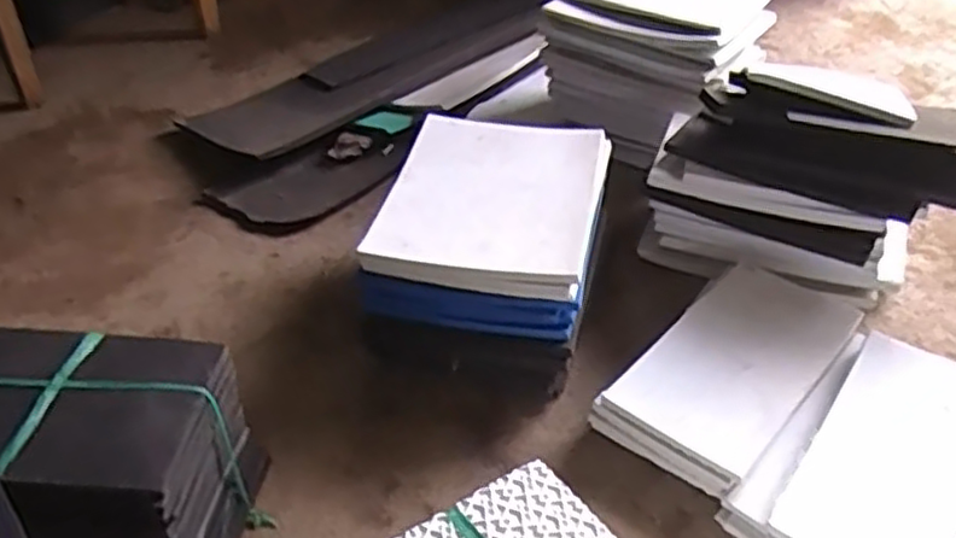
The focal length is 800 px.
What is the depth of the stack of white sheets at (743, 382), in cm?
87.3
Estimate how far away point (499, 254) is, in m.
0.871
